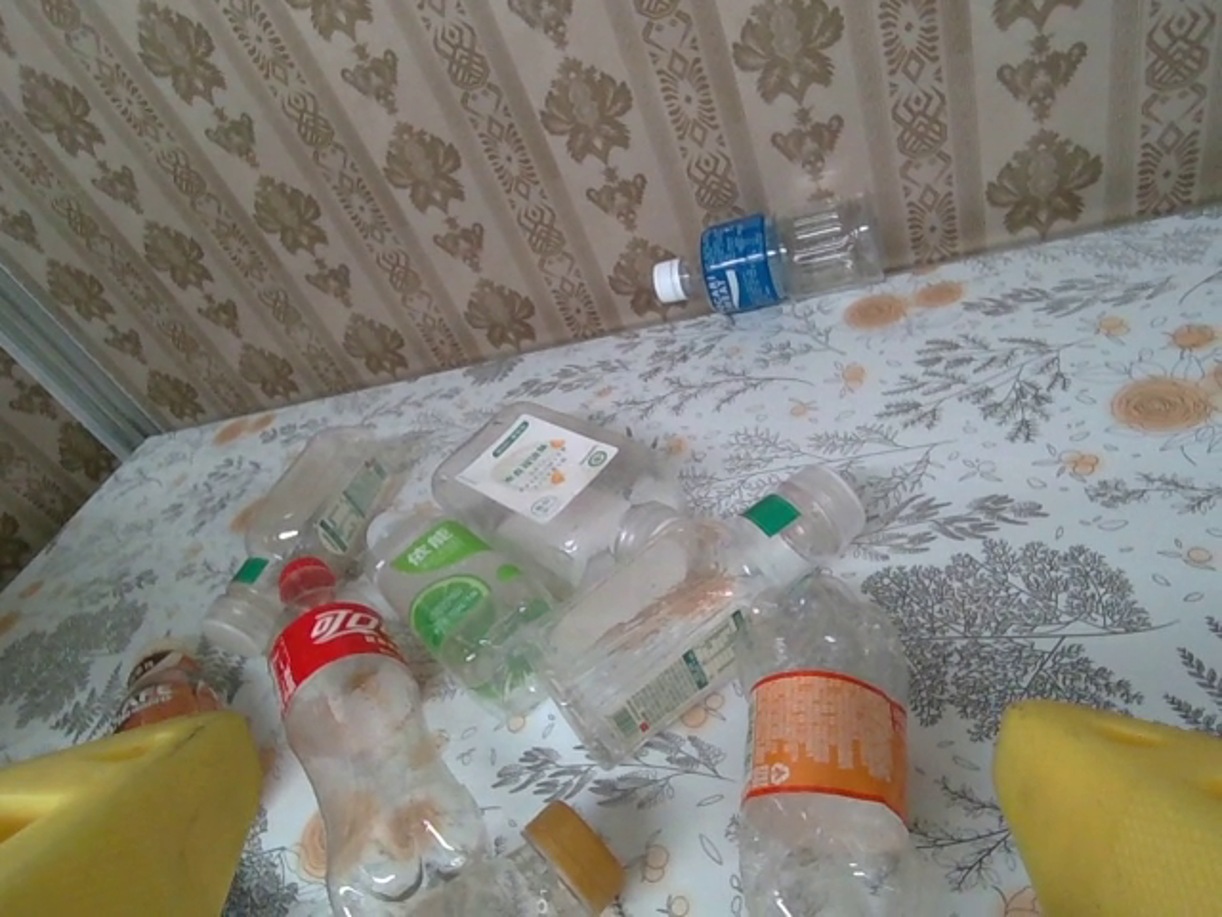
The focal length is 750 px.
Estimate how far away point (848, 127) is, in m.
0.495
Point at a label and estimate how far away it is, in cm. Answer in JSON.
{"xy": [829, 734], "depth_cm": 23.9}
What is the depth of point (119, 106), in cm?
59.0
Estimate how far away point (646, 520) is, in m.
0.364
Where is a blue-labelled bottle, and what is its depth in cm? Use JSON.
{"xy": [760, 258], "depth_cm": 50.8}
